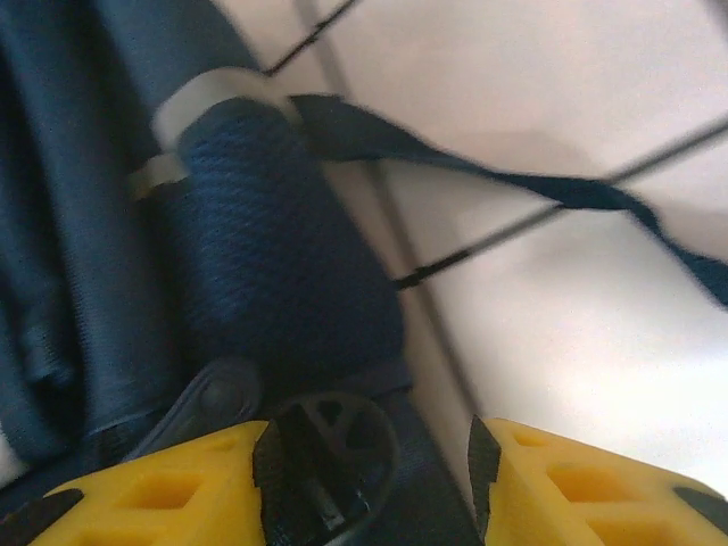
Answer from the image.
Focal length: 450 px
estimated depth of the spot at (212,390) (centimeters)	9.4
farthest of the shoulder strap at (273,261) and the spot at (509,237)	spot at (509,237)
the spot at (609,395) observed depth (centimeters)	12.1
